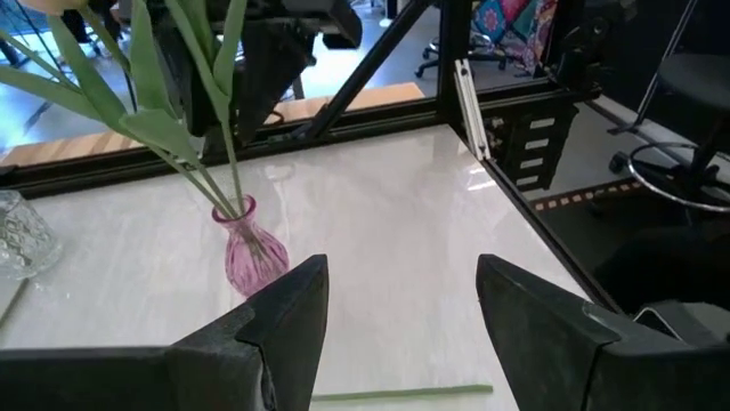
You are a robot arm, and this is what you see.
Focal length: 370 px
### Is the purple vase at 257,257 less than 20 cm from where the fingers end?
Nope.

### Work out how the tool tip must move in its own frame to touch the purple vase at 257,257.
Left: 11.0 cm, down: 9.7 cm and forward: 19.7 cm.

